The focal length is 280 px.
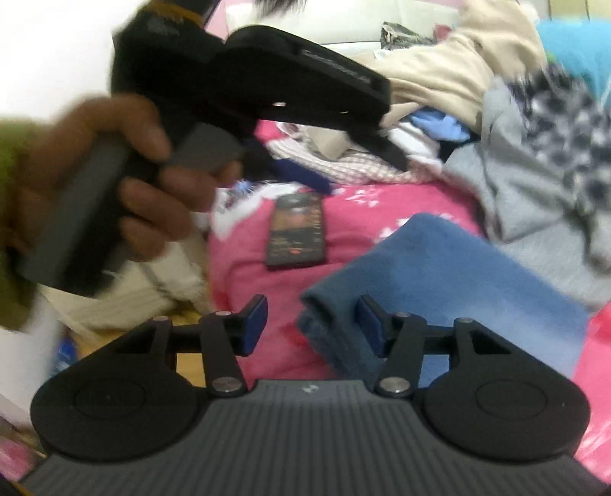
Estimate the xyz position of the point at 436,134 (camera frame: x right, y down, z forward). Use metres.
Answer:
(0.201, -0.177, 0.403)

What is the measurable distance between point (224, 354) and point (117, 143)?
103mm

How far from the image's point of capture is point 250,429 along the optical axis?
4.4 cm

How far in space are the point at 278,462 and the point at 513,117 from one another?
53.5 centimetres

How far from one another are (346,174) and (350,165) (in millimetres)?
19

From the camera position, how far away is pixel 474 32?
40.1 centimetres

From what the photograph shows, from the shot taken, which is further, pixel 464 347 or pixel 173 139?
pixel 173 139

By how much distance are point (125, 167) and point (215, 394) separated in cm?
10.5

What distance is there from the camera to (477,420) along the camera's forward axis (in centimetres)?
4.2

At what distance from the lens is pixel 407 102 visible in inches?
16.27

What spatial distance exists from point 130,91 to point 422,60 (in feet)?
1.802

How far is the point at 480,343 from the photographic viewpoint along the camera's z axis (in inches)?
3.07

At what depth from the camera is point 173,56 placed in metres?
0.083

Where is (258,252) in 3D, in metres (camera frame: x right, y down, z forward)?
(-0.076, 0.012, 0.397)

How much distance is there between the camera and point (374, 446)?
40 mm

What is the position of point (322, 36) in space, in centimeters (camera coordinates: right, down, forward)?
(3.3, -69.3, 75.9)

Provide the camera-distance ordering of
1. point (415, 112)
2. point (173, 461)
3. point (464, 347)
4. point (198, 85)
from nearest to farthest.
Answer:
point (173, 461), point (464, 347), point (198, 85), point (415, 112)

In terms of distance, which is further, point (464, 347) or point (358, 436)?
point (464, 347)

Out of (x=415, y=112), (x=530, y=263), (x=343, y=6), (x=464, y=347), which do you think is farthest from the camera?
(x=343, y=6)

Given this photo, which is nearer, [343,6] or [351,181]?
[351,181]

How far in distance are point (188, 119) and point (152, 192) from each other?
37mm

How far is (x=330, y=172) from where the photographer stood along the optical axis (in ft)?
1.574

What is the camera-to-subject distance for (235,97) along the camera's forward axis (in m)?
0.101
